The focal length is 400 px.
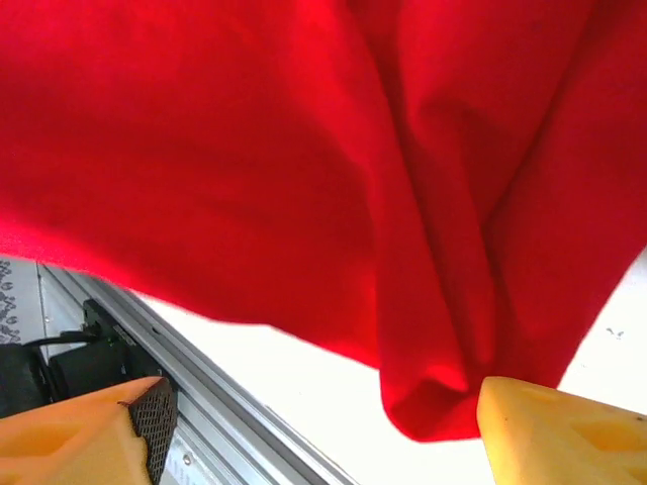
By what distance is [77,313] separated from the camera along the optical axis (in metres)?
0.52

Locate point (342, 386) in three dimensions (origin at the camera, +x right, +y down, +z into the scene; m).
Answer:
(0.010, 0.078, 0.222)

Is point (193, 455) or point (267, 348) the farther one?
point (193, 455)

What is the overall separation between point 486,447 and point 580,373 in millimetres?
75

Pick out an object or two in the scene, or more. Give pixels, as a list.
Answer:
- red t-shirt [303, 152]

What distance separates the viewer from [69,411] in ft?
0.24

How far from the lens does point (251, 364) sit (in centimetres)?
27.7

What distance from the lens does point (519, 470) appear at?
76 mm

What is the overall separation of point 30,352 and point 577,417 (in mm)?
431

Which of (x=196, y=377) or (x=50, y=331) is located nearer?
(x=196, y=377)

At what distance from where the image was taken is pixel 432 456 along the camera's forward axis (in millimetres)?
190

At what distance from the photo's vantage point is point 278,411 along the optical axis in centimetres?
26.5

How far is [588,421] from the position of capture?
2.75 inches

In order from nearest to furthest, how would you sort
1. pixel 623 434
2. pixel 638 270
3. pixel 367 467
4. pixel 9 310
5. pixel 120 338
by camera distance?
1. pixel 623 434
2. pixel 638 270
3. pixel 367 467
4. pixel 120 338
5. pixel 9 310

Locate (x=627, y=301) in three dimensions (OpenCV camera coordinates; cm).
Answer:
(9.9, 1.8, 12.9)

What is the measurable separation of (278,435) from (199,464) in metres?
0.13

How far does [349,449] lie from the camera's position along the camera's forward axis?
0.744ft

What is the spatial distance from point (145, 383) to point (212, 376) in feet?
0.83
